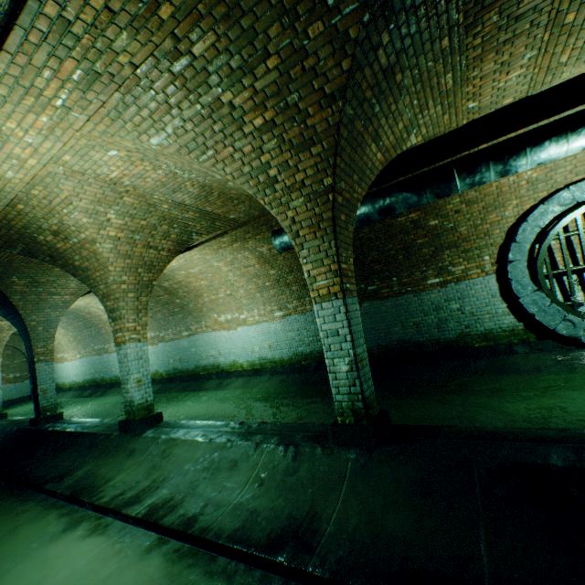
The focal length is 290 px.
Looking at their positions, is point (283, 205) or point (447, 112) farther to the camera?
point (447, 112)

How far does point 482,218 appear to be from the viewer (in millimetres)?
6891

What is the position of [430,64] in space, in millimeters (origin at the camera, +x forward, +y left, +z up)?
(3434, -1626, 2677)

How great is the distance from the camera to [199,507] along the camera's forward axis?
3.47 metres

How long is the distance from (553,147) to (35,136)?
7.09m

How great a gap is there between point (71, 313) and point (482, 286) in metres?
18.2

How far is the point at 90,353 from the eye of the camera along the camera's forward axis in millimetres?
17062

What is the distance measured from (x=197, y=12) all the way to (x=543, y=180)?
707 centimetres

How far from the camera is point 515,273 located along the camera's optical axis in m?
6.58

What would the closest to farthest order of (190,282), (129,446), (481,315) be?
(129,446), (481,315), (190,282)

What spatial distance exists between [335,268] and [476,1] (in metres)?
2.98

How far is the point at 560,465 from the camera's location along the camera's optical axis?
98.4 inches

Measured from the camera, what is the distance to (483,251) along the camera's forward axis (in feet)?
23.2

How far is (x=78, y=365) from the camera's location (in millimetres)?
17938

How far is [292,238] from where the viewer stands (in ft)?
13.0

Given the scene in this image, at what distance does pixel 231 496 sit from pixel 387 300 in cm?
631

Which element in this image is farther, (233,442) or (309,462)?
(233,442)

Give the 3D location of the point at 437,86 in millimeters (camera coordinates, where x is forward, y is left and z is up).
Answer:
(3826, -1895, 2696)

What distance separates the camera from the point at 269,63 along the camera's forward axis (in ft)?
9.38

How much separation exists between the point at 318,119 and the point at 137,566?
495cm

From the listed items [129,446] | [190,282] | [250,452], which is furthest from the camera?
[190,282]

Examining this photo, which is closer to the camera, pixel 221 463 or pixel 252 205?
pixel 221 463

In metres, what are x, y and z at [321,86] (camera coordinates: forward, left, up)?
(2.95, -0.29, 2.08)
